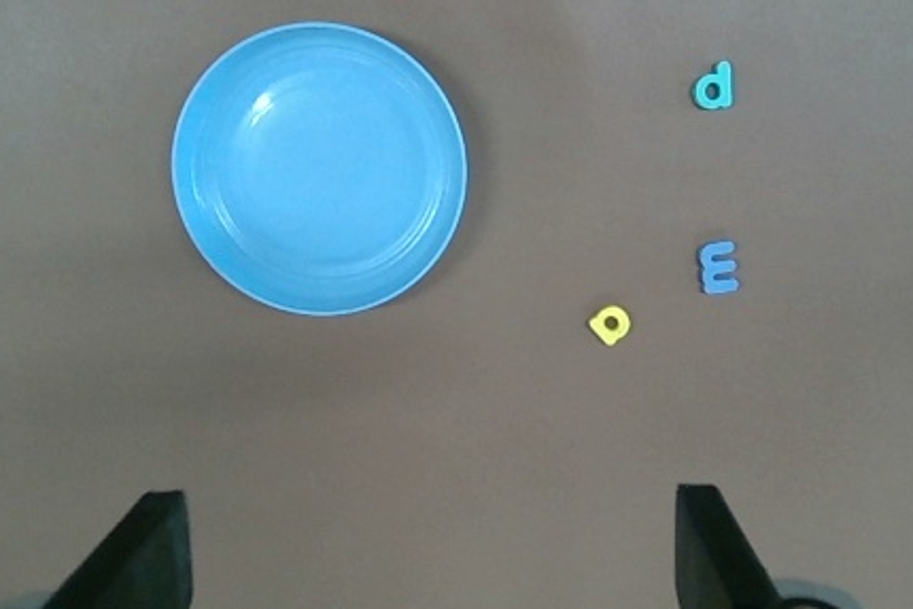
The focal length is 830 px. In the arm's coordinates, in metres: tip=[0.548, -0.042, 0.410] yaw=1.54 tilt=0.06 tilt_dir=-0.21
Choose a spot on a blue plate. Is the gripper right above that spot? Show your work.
Blue plate: pixel (319, 160)
Going straight down, the gripper lands at: (481, 190)
Offset right in the picture ≈ -0.111 m
Offset up in the picture ≈ 0.025 m
Picture right, in the arm's axes = (cos(yaw), sin(yaw)) = (cos(1.54), sin(1.54)) = (0.031, 1.000)
Picture up, in the arm's axes = (-sin(yaw), cos(yaw)) = (-1.000, 0.031)
Move = offset right · picture right + offset up · picture up = -0.111 · (0.031, 1.000) + 0.025 · (-1.000, 0.031) = (-0.028, -0.110) m
Target = tip + move = (0.548, -0.042) + (-0.028, -0.110) = (0.520, -0.152) m
Distance to move = √((-0.028)² + (-0.110)²) = 0.114 m
Lined up (within 0.02 m)? 0.114 ≥ 0.02, so no
